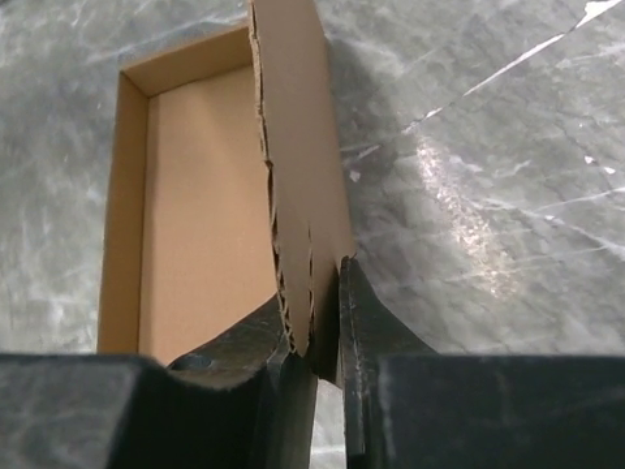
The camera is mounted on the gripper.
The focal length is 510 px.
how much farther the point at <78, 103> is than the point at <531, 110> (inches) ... 4.9
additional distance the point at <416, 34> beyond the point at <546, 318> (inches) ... 2.6
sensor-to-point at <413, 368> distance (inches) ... 1.5
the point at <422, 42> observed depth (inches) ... 11.6
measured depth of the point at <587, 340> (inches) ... 8.8
